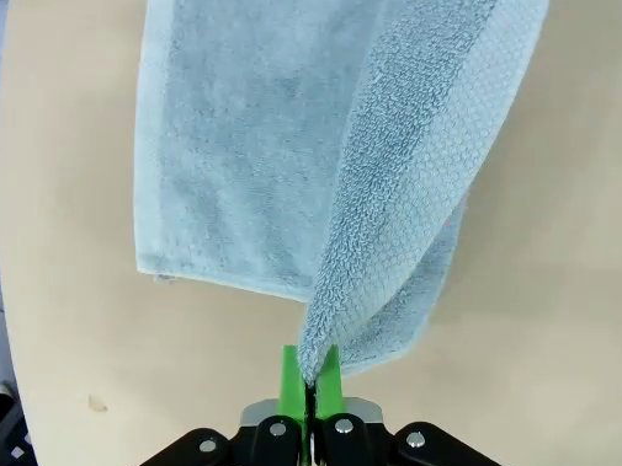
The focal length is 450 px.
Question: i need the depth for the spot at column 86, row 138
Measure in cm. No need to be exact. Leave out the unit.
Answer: 27

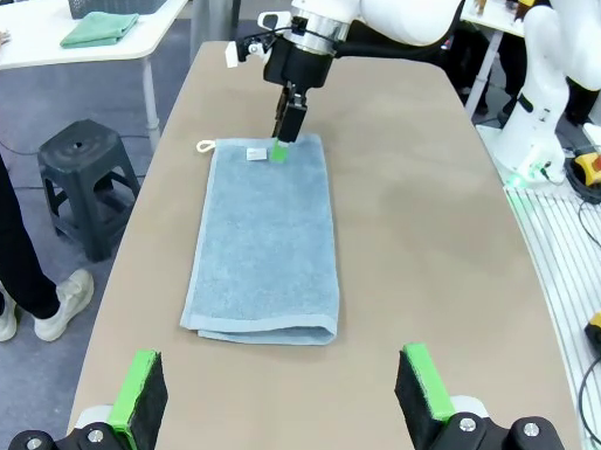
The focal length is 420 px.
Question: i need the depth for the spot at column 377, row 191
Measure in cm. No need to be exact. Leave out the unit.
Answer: 64

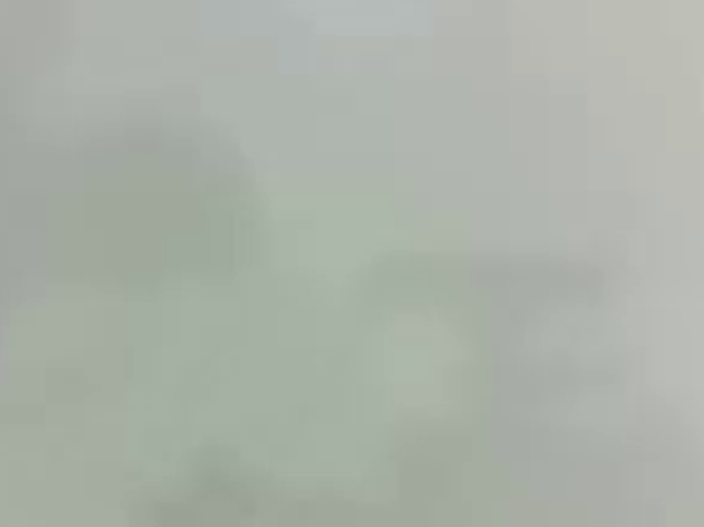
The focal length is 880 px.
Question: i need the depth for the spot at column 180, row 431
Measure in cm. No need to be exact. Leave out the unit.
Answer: 25

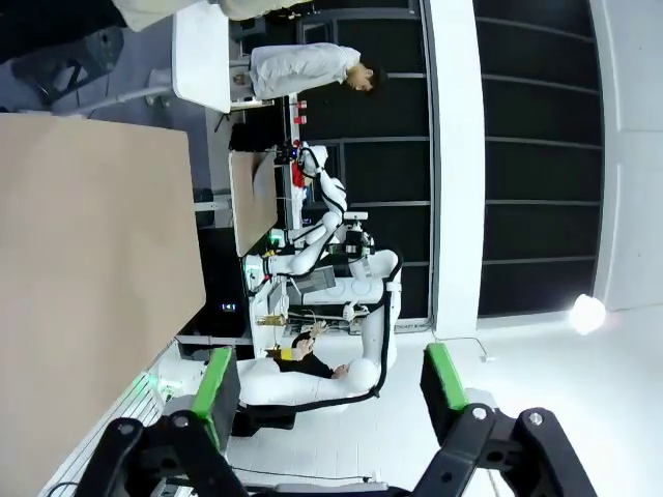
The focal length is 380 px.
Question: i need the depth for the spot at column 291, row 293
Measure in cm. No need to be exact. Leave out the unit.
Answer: 395

